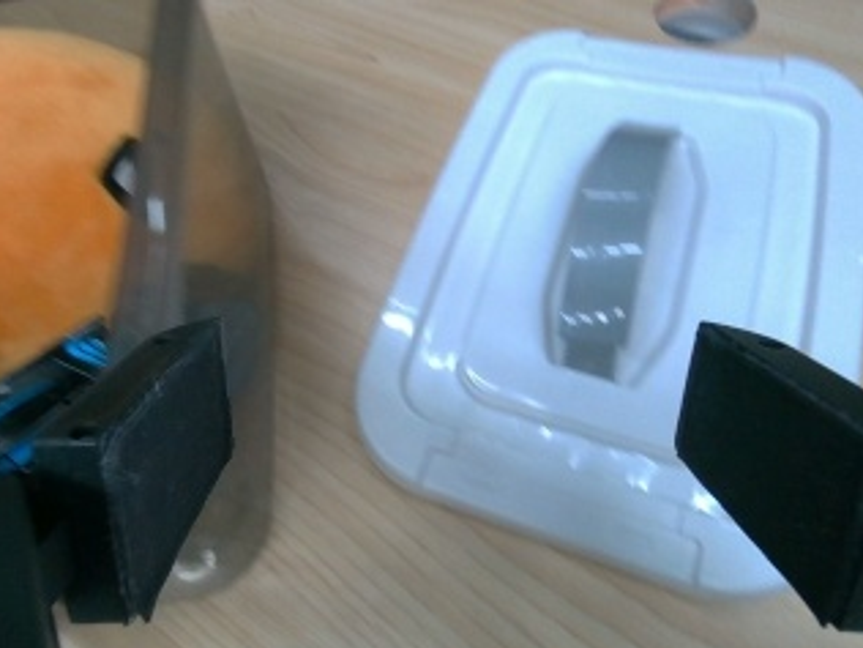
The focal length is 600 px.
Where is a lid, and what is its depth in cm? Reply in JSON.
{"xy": [637, 274], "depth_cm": 20.6}
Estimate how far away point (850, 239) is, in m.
0.24
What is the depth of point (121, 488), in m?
0.07
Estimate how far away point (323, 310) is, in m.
0.26
